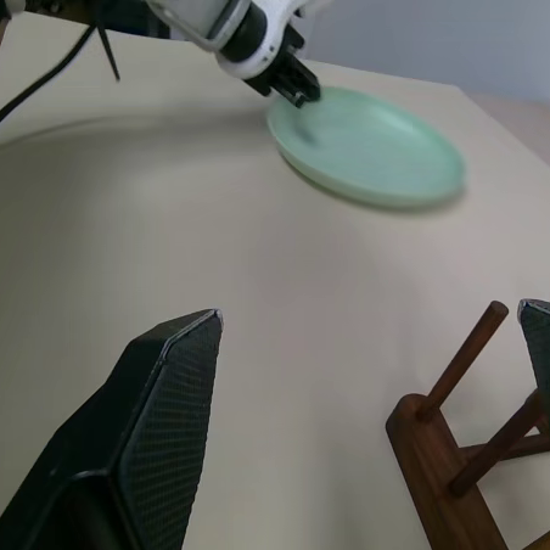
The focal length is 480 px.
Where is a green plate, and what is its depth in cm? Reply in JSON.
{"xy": [389, 151], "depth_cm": 48.4}
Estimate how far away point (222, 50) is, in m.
0.35
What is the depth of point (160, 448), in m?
0.07
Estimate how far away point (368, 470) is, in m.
0.23
